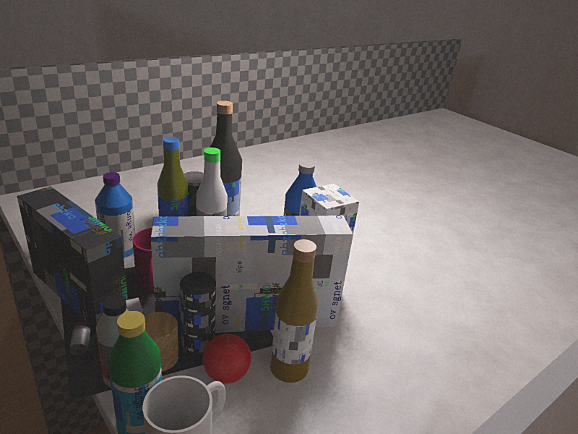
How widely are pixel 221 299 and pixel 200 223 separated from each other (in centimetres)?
13.0

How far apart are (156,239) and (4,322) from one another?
1.757 metres

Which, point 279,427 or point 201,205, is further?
point 201,205

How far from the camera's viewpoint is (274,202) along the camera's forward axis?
48.09 inches

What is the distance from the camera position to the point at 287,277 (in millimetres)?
770

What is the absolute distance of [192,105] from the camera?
1.336 meters

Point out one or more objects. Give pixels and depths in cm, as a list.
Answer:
- mug (182, 406): 61.3 cm
- box (72, 252): 73.5 cm
- bottle (116, 210): 90.5 cm

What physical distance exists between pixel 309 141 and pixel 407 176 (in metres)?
0.361

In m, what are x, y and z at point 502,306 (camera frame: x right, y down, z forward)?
(0.419, 0.175, 0.940)

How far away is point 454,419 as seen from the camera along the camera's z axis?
70.0 centimetres

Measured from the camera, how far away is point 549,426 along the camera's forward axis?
40.5 cm

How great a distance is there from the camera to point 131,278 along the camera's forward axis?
909mm

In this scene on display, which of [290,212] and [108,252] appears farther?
[290,212]

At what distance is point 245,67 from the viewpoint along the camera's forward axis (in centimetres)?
138.6

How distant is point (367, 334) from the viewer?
837 mm

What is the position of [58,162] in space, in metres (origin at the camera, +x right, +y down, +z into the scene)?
(-0.565, -0.134, 1.176)

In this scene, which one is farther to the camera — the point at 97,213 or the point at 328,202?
the point at 97,213

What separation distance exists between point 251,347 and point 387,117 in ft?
4.420
